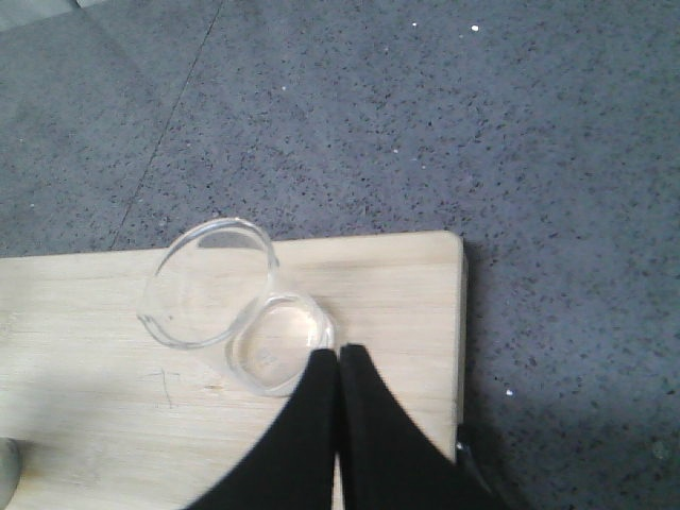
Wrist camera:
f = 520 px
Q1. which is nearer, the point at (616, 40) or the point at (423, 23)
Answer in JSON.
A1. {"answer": "point at (616, 40)"}

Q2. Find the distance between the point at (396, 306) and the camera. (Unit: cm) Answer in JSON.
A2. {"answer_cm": 21.1}

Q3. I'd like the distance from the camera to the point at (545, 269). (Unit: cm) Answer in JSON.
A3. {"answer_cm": 21.9}

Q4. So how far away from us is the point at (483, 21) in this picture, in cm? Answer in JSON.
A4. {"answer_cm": 32.1}

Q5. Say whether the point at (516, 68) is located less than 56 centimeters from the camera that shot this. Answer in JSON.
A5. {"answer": true}

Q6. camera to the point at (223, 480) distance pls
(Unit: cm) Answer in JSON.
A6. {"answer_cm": 6.7}

